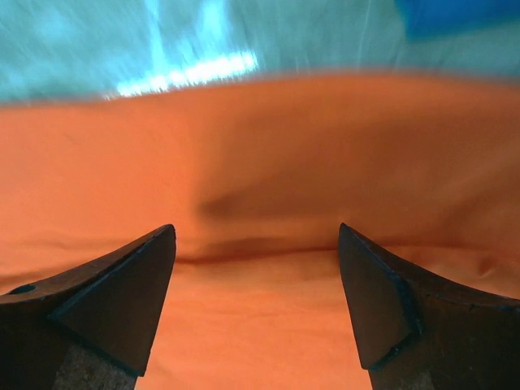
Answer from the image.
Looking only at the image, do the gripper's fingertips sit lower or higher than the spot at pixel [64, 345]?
Higher.

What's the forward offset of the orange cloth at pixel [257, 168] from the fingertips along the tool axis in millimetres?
24 millimetres.

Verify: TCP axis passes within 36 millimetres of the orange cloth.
Yes.

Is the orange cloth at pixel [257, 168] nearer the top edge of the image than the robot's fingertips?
Yes.

